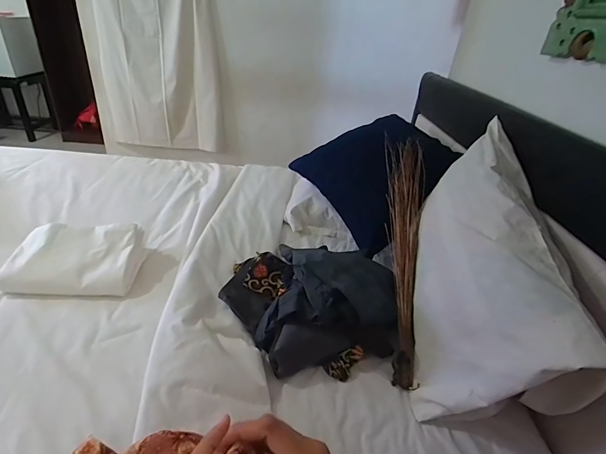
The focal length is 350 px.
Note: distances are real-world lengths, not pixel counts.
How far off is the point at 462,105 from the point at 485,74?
0.156m

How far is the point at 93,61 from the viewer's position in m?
2.142

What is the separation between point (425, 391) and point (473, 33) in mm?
1116

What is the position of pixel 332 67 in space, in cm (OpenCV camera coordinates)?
(18.5, -99.5, 217.0)

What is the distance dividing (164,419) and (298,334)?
0.883ft

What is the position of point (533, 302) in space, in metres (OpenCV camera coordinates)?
(0.355, 0.117, 0.545)

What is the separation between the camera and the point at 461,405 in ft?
1.988

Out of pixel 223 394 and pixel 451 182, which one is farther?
pixel 451 182

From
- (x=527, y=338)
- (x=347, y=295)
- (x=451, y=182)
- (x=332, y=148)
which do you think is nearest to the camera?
(x=527, y=338)

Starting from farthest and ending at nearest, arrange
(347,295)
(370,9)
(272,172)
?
(370,9)
(272,172)
(347,295)

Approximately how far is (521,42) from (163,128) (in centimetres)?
204.3

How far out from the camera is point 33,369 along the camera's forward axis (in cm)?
66.0

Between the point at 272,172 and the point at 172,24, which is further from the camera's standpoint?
the point at 172,24

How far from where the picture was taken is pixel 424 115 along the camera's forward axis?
1351 mm

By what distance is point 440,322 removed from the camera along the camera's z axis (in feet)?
2.273

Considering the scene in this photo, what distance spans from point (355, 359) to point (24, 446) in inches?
22.92

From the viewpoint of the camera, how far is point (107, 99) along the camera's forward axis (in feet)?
7.329

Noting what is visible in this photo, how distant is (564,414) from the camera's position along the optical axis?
625mm

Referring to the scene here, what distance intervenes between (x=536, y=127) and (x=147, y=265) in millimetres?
1012

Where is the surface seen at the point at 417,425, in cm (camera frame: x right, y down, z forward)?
(20.7, 36.1, 64.3)

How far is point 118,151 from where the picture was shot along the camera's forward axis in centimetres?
245.0

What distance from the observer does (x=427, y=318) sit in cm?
72.5

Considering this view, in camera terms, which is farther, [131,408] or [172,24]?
[172,24]
